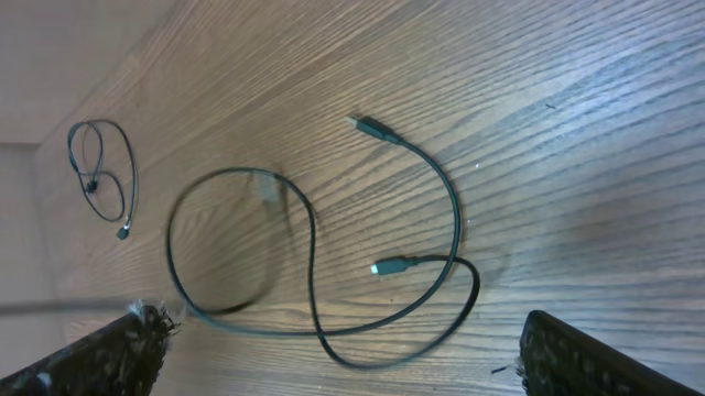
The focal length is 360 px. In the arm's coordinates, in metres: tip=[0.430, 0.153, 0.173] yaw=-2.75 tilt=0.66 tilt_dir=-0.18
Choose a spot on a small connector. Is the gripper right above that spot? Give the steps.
Small connector: pixel (366, 124)
Spot straight below the gripper: (493, 228)
Offset right in the picture ~ -0.103 m
Offset up in the picture ~ 0.076 m
Picture right, in the arm's axes = (cos(yaw), sin(yaw)) = (cos(-2.75), sin(-2.75)) = (-0.924, -0.382)
Picture up, in the arm's axes = (-sin(yaw), cos(yaw)) = (0.382, -0.924)
Move = offset right * picture right + offset up * picture up = -0.103 * (-0.924, -0.382) + 0.076 * (0.382, -0.924) = (0.124, -0.031) m
New position = tip + move = (0.430, 0.153) + (0.124, -0.031) = (0.554, 0.122) m
Length of the move = sqrt(0.124**2 + (-0.031)**2) = 0.128 m
Lined up (within 0.02 m)? 0.128 >= 0.02, so no
